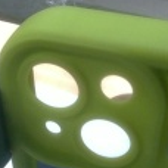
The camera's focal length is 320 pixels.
Seen from the camera, the point at (15, 109) lies at a depth of 8.6cm.
The photo places the point at (61, 164) at a depth of 9.0cm.
The distance from the camera to the point at (8, 95) is 8.4cm.
The photo places the point at (55, 22) at a depth of 7.4cm.
From the viewpoint of this photo, the point at (87, 114) is 7.9cm away.
Measured from the camera, the point at (28, 120) is 8.6cm away.
The photo places the point at (118, 46) at a depth of 6.7cm.
In the real scene, the point at (8, 95) and the point at (61, 164) are separated by 2.4cm, point to point.
